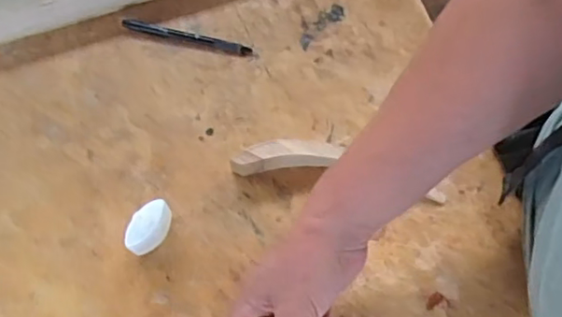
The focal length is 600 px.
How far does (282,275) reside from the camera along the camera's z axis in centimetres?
43.1

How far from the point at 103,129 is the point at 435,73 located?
353 mm

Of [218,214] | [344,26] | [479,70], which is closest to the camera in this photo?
[479,70]

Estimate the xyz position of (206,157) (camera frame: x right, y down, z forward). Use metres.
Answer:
(-0.074, -0.001, 0.593)

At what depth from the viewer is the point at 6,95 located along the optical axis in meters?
0.616

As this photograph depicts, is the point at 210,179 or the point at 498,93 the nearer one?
the point at 498,93

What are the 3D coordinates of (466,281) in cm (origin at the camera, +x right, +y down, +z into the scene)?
(17.3, 11.5, 56.4)

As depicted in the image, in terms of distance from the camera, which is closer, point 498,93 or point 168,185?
point 498,93

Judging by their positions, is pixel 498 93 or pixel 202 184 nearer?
pixel 498 93

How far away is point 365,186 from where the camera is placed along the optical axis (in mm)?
412

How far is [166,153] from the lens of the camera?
594mm

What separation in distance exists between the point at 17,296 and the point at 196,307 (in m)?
0.167

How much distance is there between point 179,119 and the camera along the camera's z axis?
608mm

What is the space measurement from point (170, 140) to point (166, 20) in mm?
143

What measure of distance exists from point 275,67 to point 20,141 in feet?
0.890

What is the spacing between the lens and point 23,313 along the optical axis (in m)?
0.548

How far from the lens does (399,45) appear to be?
2.087ft

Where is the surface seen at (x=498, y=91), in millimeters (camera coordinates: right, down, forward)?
(133, -41, 365)

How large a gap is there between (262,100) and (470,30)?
28.5 cm

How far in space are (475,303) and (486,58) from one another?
282 mm

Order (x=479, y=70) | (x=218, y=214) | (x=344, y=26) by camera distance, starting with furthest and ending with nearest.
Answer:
(x=344, y=26), (x=218, y=214), (x=479, y=70)

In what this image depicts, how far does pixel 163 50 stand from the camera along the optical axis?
0.629 meters

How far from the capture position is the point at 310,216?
0.426 meters
